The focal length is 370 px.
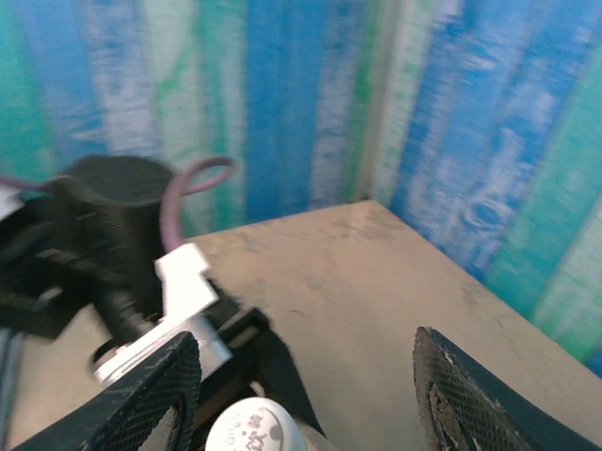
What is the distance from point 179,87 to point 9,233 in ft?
1.535

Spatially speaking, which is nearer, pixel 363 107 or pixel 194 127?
pixel 194 127

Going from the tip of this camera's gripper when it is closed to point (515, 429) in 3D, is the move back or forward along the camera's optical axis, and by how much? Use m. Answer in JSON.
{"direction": "back", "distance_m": 0.043}

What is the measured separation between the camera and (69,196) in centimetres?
19.2

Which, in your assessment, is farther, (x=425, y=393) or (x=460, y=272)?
(x=460, y=272)

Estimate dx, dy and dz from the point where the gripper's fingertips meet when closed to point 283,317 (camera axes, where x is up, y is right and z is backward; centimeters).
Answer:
(-11.2, -2.8, -47.2)

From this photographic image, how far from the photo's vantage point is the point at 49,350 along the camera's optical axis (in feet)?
1.616

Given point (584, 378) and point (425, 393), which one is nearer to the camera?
point (425, 393)

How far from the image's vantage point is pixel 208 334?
0.149 metres

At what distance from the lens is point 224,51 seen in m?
0.629

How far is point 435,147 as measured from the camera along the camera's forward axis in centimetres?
72.6

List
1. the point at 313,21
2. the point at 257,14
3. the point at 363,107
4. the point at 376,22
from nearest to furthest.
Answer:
the point at 257,14
the point at 313,21
the point at 376,22
the point at 363,107

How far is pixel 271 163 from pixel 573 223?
0.543 meters

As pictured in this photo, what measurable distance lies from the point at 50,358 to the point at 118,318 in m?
0.359

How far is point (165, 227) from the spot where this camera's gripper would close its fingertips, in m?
0.112

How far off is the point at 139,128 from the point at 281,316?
40.0 centimetres

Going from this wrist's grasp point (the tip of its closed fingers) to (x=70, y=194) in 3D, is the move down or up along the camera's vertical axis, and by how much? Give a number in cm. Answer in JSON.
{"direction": "up", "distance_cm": 4.7}

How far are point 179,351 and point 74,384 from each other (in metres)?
0.483

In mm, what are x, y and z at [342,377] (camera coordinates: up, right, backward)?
(-204, 55, -486)

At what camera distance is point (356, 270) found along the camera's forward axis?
2.210 ft

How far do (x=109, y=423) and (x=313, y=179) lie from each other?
82.8cm

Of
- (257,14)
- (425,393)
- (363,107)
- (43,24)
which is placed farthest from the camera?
(363,107)

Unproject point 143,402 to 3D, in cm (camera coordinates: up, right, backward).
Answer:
(-3.2, -2.8, -6.5)

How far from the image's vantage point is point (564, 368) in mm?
517

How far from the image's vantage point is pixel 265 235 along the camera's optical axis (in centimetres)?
74.8

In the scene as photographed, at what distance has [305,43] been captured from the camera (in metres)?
0.687

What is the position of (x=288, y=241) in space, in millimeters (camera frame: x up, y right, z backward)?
(-37, -25, -731)
